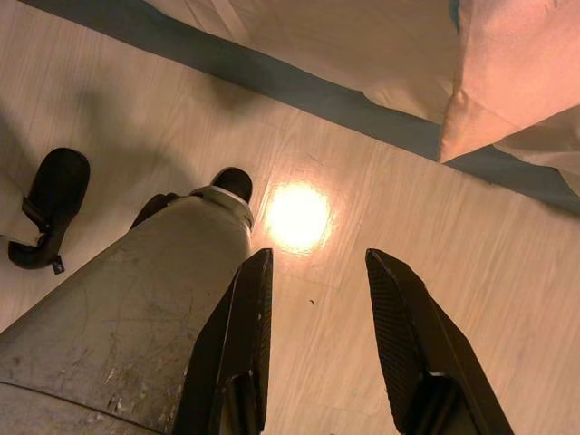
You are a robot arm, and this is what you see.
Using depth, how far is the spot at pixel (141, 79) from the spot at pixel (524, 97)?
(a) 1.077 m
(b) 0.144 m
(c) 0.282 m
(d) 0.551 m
(d)
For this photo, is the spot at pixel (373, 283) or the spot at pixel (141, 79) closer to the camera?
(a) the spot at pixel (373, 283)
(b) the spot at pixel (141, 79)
(a)
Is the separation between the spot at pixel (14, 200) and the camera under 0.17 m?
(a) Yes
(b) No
(b)
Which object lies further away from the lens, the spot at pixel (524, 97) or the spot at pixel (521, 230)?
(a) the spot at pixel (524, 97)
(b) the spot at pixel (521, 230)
(b)
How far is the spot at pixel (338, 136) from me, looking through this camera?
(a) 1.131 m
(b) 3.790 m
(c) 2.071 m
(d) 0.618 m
(d)
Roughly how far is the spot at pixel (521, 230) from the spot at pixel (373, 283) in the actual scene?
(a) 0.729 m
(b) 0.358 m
(a)
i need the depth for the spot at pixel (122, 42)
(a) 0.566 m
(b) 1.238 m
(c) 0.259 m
(a)
